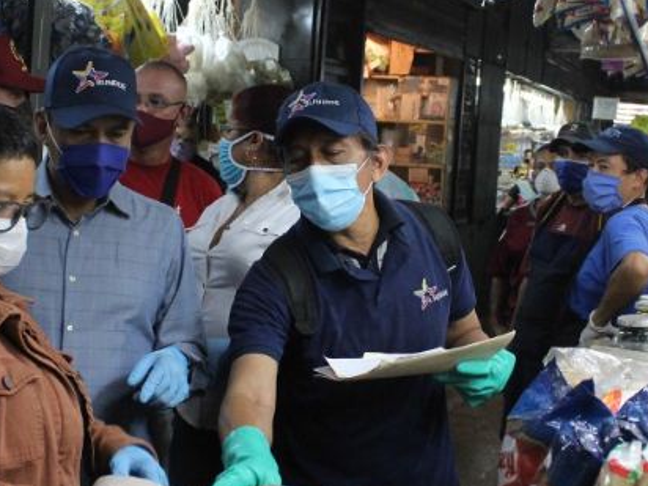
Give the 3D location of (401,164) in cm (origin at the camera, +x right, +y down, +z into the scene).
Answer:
(70, -71, 899)

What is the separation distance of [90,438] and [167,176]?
1.82 m

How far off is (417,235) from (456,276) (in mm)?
172

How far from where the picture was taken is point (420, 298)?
2296 mm

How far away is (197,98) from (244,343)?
2.92 m

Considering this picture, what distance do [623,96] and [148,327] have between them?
675 inches

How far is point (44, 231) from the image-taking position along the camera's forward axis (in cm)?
232

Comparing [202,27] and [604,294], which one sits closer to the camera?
[604,294]

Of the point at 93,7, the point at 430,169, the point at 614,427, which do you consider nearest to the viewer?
the point at 614,427

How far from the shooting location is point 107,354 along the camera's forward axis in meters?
2.31

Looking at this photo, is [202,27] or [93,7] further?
[202,27]

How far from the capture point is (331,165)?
229 cm

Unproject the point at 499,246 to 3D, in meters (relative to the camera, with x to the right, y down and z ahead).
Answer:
(1.03, 0.02, 5.87)

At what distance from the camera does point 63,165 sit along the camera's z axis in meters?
2.33

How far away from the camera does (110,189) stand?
2407mm

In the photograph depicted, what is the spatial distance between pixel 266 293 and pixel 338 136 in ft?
1.36

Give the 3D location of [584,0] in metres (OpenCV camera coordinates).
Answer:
(1.16, -1.08, 4.43)

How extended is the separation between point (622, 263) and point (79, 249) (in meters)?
2.46

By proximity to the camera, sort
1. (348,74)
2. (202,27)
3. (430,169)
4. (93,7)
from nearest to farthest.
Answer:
(93,7) → (202,27) → (348,74) → (430,169)

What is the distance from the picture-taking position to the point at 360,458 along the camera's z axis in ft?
7.18

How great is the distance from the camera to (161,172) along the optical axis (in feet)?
11.7

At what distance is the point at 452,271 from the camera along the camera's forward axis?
2471 millimetres

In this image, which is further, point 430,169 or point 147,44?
point 430,169
